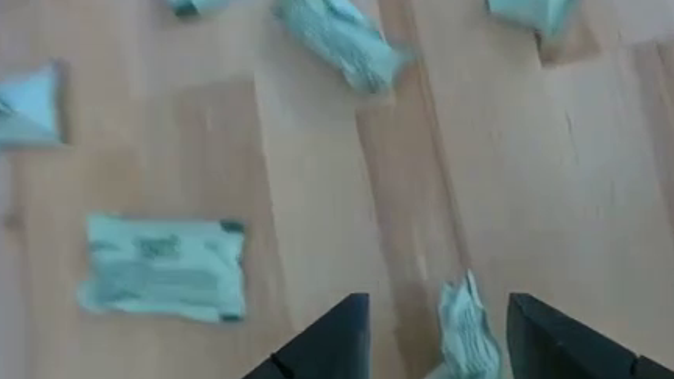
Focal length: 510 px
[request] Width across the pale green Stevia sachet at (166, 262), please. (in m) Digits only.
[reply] 0.029
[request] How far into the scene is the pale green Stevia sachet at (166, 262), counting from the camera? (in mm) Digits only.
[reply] 154
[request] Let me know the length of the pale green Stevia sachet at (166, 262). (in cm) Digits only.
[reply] 4.8
